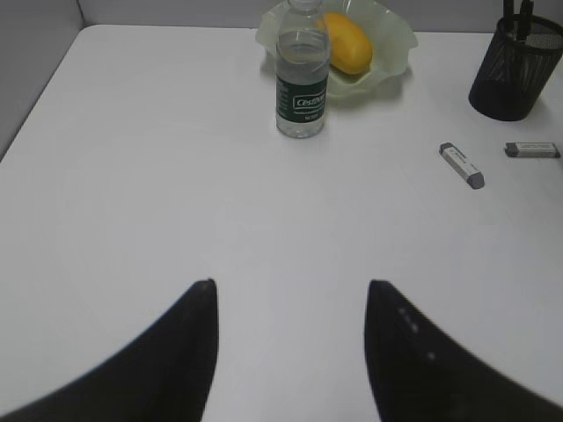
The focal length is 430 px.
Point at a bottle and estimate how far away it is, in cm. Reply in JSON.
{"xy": [303, 47], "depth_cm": 44.2}
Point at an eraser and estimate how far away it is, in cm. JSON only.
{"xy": [456, 158], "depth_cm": 48.9}
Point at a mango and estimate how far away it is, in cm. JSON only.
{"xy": [350, 46], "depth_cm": 57.1}
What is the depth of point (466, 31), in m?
0.692
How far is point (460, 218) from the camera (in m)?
0.443
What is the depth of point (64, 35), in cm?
62.3
